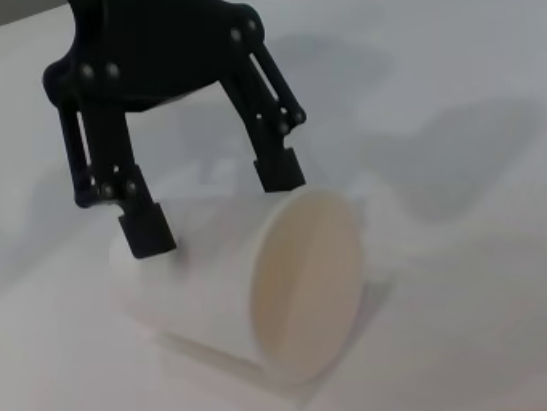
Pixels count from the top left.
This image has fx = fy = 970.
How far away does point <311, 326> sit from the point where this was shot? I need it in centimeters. Around 36.5 centimeters.
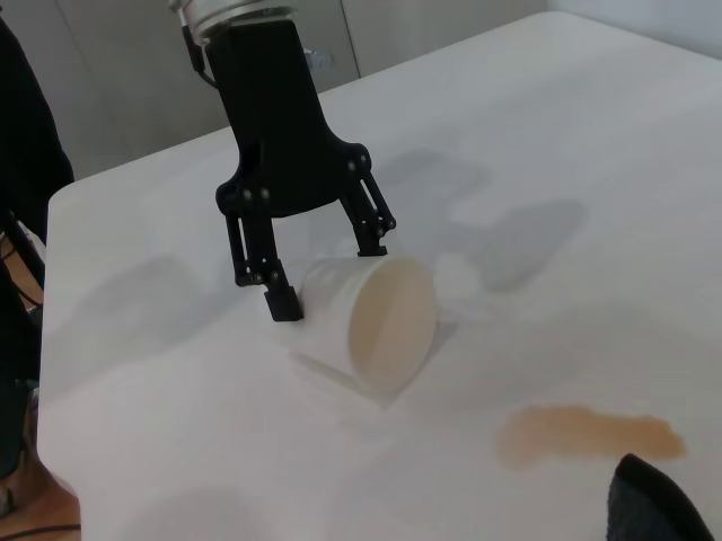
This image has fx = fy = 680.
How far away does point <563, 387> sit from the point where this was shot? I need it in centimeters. Around 34.6 centimeters.
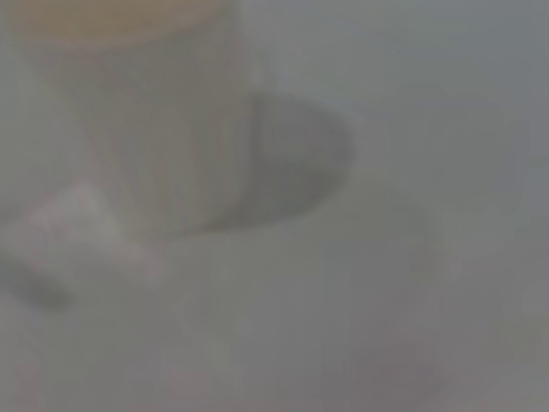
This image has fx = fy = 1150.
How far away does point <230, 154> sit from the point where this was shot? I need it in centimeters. Around 36.5 centimeters.
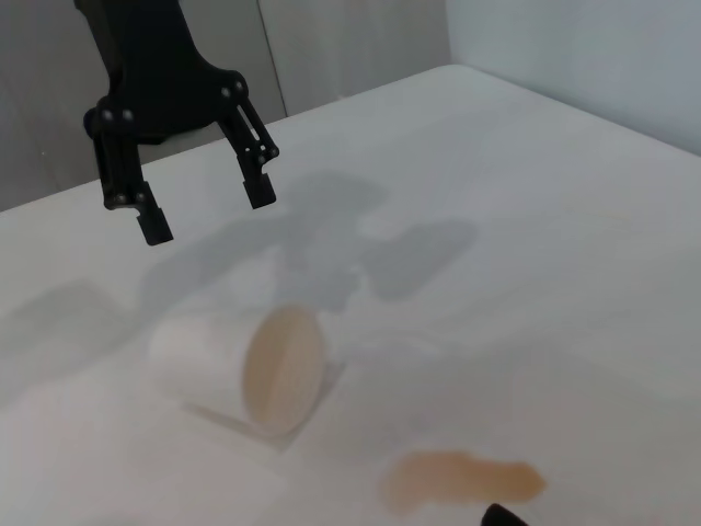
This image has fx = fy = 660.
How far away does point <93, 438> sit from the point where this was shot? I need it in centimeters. Around 39.3 centimeters.
